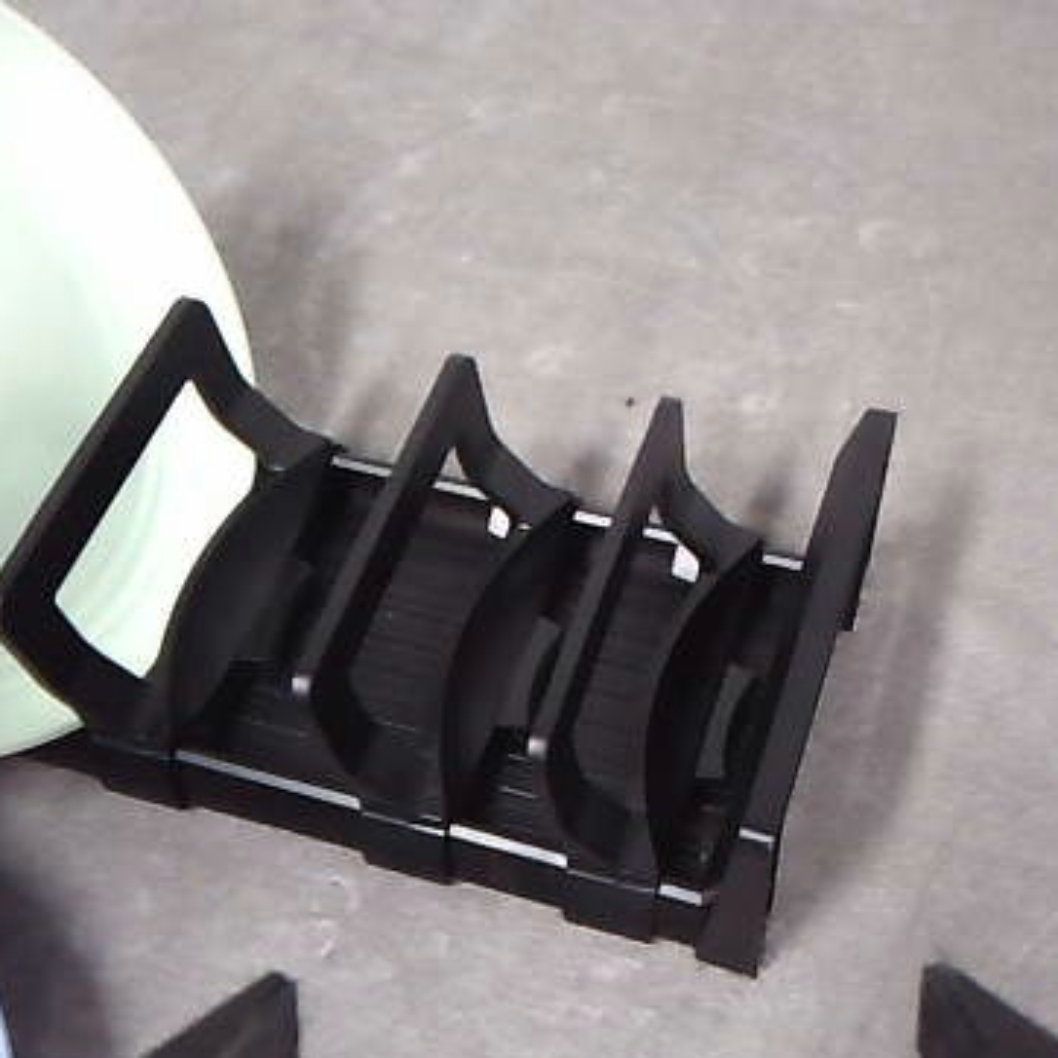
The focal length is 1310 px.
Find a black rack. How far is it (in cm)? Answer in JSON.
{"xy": [498, 685], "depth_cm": 35.4}
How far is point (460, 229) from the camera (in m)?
0.46
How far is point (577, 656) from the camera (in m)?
0.28
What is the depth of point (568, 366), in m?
0.43
